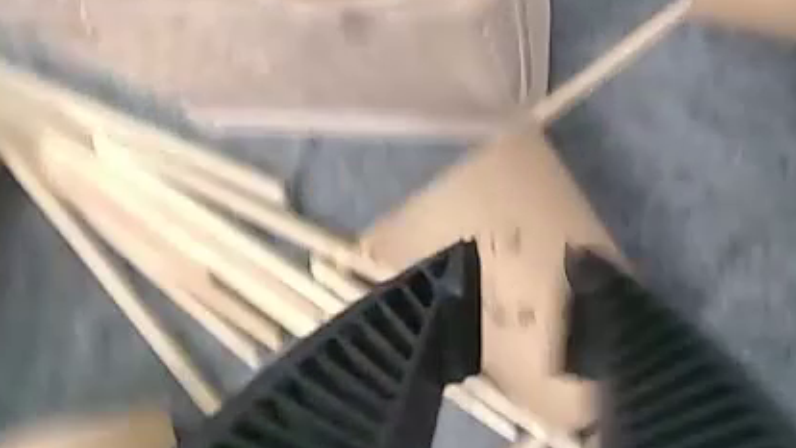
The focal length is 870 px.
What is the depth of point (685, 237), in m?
0.316
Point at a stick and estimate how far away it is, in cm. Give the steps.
Position in the image: (671, 14)
Edges: (534, 120), (690, 1)
Apparent size = √((690 - 534)² + (120 - 1)²) = 196 px
Real size ≈ 7.4 cm
Depth = focal length · real size / apparent size = 870 · 7.4 / 196 = 32.8 cm
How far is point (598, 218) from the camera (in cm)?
32.0
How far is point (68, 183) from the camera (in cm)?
34.4
